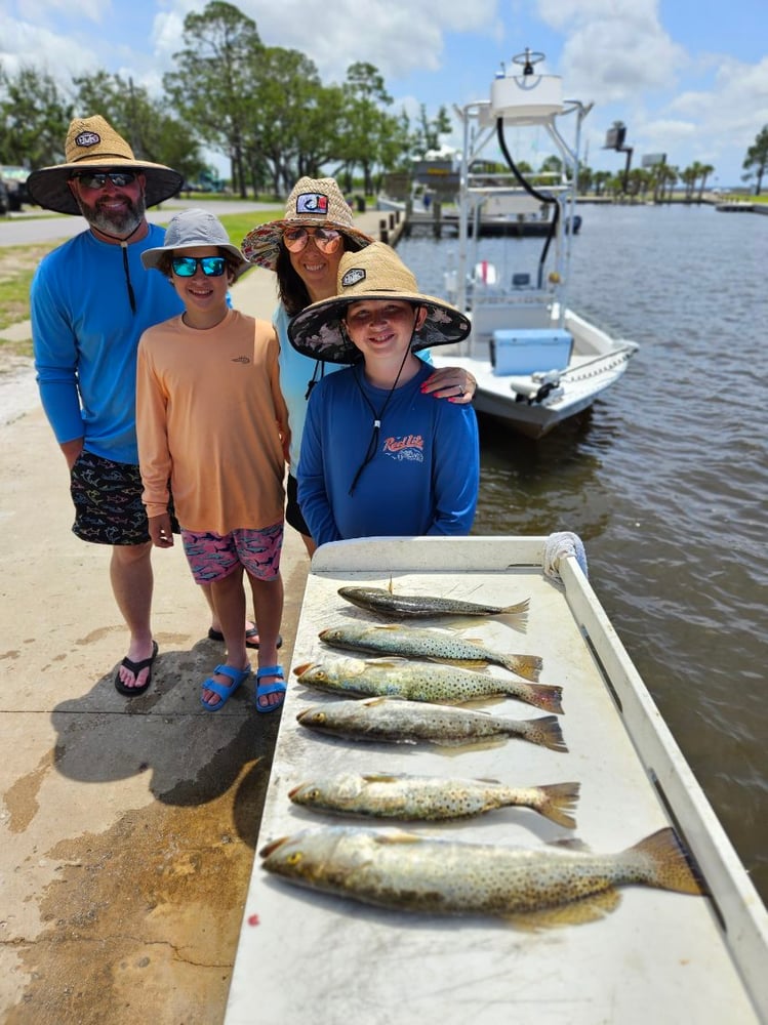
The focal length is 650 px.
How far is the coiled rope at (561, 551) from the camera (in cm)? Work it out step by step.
Edge pixels: (557, 532), (557, 580)
True size ≈ 19.7 cm
Size in the image = 580 − 532 = 48 px
Distance = focal length × true size ÷ size in the image = 650 × 19.7 ÷ 48 = 266.8 cm
